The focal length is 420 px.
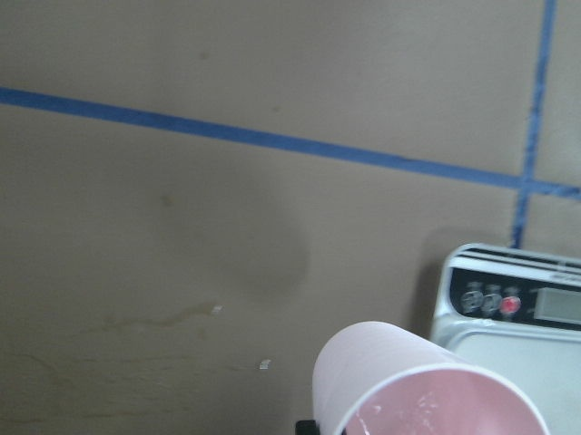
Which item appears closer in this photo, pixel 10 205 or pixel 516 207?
pixel 10 205

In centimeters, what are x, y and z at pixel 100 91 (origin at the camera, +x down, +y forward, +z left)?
(-8.8, 28.9, 13.0)

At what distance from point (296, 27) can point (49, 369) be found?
297mm

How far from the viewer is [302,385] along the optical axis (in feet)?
1.032

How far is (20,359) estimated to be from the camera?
28.6cm

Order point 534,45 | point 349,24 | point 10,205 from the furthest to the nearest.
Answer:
1. point 534,45
2. point 349,24
3. point 10,205

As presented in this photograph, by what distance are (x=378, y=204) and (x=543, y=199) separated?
0.140 m

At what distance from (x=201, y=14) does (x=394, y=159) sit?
175 mm

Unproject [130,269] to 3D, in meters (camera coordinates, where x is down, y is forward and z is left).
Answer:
(0.035, 0.295, 0.112)

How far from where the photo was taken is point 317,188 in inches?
12.31

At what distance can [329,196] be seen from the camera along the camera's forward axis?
31.4 centimetres

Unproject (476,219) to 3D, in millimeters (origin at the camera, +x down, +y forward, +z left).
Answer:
(0, 331, -145)

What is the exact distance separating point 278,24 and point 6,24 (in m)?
0.182

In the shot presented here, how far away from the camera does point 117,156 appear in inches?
11.48

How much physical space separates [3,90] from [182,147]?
0.398 ft

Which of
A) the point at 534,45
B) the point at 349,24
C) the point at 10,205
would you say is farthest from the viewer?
the point at 534,45

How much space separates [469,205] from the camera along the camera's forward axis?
0.330m

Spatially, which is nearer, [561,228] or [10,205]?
[10,205]

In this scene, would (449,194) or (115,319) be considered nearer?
(115,319)

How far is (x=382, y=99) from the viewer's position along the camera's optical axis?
1.046 ft

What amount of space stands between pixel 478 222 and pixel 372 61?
0.491ft

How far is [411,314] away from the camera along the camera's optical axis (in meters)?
0.321

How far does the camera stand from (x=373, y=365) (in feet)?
0.586
